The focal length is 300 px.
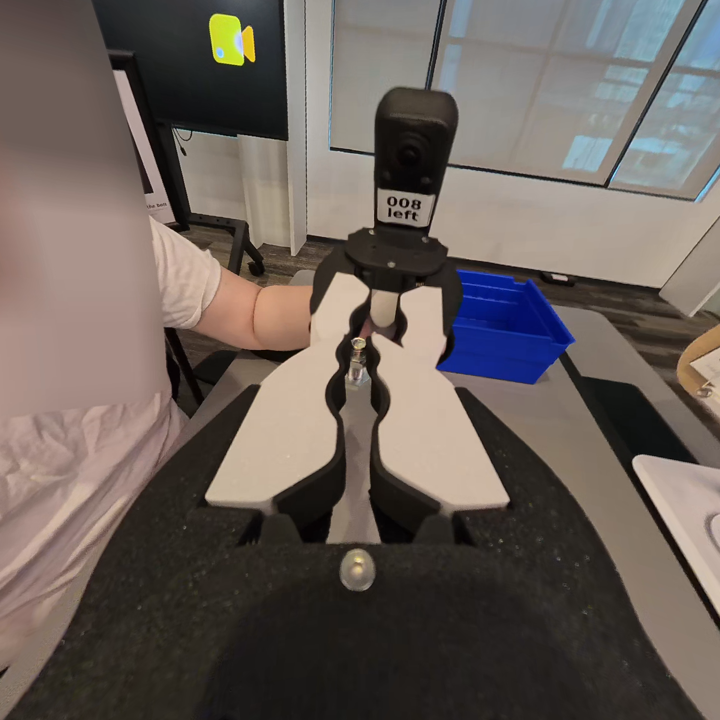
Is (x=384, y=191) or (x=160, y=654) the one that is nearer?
(x=160, y=654)

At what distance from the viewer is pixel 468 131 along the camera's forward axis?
7.712 feet

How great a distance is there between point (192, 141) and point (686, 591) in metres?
3.46

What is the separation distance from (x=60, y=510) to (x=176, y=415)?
0.17 meters

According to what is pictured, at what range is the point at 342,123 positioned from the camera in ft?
7.88

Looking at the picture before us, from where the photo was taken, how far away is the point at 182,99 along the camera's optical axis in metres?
1.30

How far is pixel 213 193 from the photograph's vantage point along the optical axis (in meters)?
2.74

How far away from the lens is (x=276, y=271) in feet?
7.77

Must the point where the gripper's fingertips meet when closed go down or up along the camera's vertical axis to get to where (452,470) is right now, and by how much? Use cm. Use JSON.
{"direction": "down", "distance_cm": 3.5}

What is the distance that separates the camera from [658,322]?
7.859 feet

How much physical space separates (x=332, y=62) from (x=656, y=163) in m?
2.57

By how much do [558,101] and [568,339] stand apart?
109.22 inches

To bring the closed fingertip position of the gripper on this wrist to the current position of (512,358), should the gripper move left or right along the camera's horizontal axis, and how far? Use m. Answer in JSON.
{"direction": "right", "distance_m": 0.241}

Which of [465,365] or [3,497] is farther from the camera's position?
[465,365]

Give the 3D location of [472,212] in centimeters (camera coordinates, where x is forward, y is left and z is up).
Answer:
(262.2, -97.8, 128.1)

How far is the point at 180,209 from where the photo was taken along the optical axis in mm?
716

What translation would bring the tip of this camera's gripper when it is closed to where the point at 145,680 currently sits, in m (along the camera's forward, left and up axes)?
(-0.105, 0.026, -0.050)

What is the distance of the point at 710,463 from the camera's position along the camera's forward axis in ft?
1.38

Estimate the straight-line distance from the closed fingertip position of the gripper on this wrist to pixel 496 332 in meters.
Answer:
0.36

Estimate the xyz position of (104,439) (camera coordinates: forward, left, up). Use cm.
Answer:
(31.7, 26.8, -8.4)

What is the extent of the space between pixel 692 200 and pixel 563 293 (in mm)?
1131

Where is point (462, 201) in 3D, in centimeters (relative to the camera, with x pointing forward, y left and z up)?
(258.5, -87.8, 135.3)

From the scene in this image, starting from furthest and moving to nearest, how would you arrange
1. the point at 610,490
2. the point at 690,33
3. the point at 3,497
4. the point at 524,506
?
1. the point at 690,33
2. the point at 610,490
3. the point at 3,497
4. the point at 524,506

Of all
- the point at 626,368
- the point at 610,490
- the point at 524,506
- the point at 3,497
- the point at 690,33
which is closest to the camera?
the point at 524,506

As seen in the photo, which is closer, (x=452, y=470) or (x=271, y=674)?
(x=271, y=674)

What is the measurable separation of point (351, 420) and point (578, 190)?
120.06 inches

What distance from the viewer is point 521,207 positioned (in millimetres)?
2554
